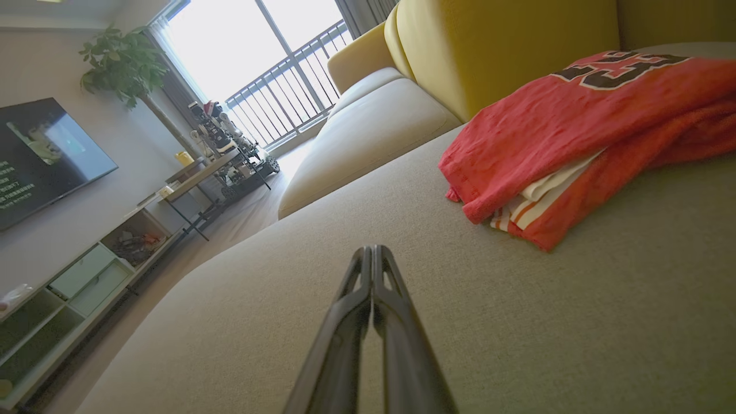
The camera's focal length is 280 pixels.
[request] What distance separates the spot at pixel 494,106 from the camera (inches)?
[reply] about 12.4 in
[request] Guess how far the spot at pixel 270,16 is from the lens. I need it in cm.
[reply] about 352.0 cm
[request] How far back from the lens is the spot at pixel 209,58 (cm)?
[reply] about 375.3 cm
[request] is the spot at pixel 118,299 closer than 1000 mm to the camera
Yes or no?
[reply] no
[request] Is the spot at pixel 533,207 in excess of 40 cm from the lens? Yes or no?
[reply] no
